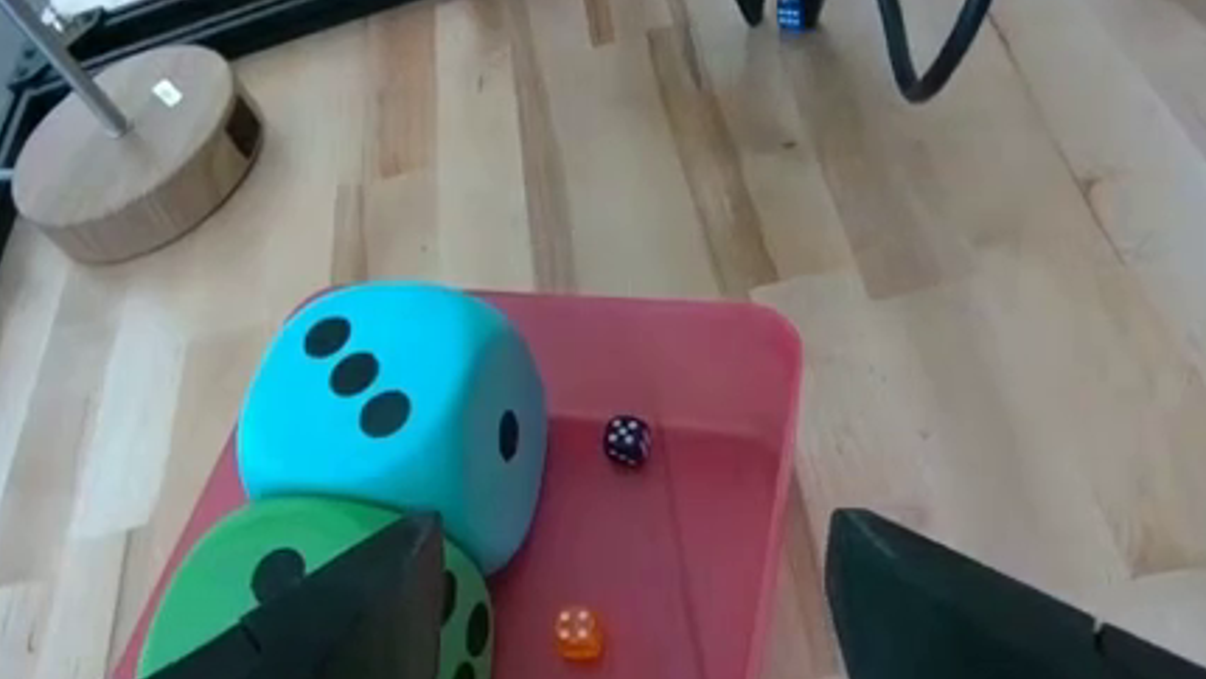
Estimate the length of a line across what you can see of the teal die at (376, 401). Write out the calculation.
Physical size ≈ 10.0 cm
Opposite edges: (263, 365), (543, 455)
Size in pixels = √((543 − 263)² + (455 − 365)²) = 294 px
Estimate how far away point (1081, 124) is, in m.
0.37
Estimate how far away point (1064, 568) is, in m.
0.28
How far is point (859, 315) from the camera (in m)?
0.34
